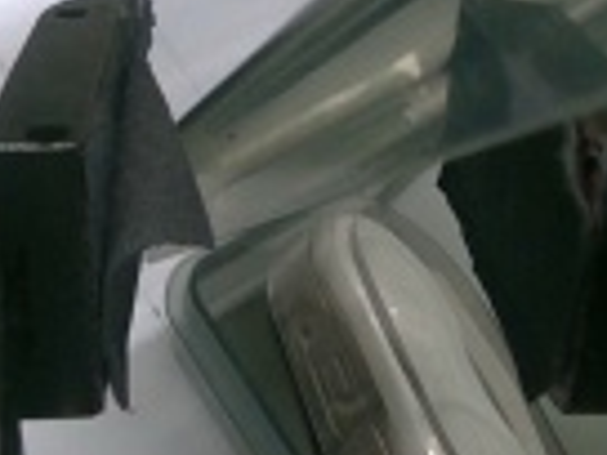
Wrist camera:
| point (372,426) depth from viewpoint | 13.0 centimeters. |
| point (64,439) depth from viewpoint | 16.4 centimeters. |
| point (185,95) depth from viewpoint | 18.8 centimeters. |
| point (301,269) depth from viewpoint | 14.4 centimeters. |
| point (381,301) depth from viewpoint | 14.0 centimeters. |
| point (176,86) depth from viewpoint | 18.9 centimeters. |
